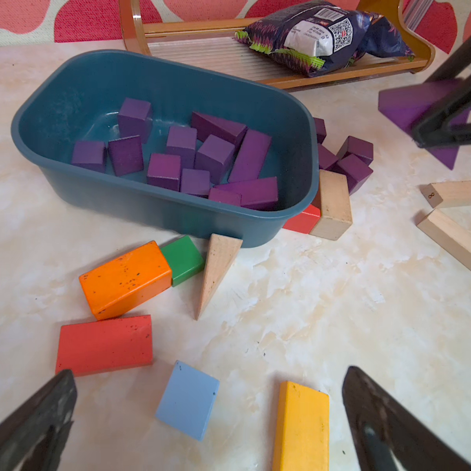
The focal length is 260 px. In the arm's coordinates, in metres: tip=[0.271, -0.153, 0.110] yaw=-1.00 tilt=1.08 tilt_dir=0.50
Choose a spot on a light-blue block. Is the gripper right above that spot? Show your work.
Light-blue block: pixel (188, 399)
Going straight down, the gripper lands at: (191, 396)
Error right in the image ≈ -0.002 m
Error up in the image ≈ -0.002 m
Image right, in the arm's axes = (cos(yaw), sin(yaw)) = (cos(-1.00), sin(-1.00)) = (0.540, -0.841)
Image up, in the arm's axes = (-sin(yaw), cos(yaw)) = (0.841, 0.540)
Move = error right * image right + error up * image up = -0.002 * (0.540, -0.841) + (-0.002) * (0.841, 0.540) = (-0.003, 0.001) m
Target = tip + move = (0.271, -0.153) + (-0.003, 0.001) = (0.268, -0.152) m
Distance to move = sqrt((-0.003)^2 + 0.001^2) = 0.003 m
Lined up (within 0.02 m)? 0.003 < 0.02, so yes
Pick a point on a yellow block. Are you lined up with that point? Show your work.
Yellow block: pixel (302, 428)
Going straight down, the gripper lands at: (191, 396)
Error right in the image ≈ 0.070 m
Error up in the image ≈ -0.015 m
Image right, in the arm's axes = (cos(yaw), sin(yaw)) = (cos(-1.00), sin(-1.00)) = (0.540, -0.841)
Image up, in the arm's axes = (-sin(yaw), cos(yaw)) = (0.841, 0.540)
Move = error right * image right + error up * image up = 0.070 * (0.540, -0.841) + (-0.015) * (0.841, 0.540) = (0.025, -0.067) m
Target = tip + move = (0.271, -0.153) + (0.025, -0.067) = (0.296, -0.220) m
Distance to move = sqrt(0.025^2 + (-0.067)^2) = 0.072 m
Lined up (within 0.02 m)? 0.072 >= 0.02, so no
